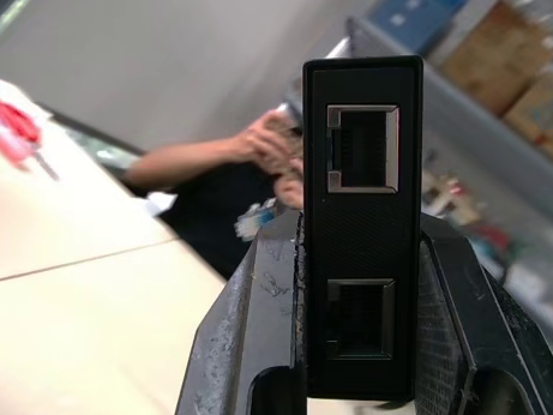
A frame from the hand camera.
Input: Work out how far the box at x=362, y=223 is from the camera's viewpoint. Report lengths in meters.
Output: 0.080 meters
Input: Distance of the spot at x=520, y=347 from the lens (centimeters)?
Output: 6.1 centimeters
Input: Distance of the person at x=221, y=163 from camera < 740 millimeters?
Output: nope
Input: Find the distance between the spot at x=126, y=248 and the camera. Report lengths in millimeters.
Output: 587 millimeters
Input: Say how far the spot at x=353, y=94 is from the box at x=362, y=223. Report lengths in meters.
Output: 0.022 meters
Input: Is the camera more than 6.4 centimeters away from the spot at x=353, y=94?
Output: yep
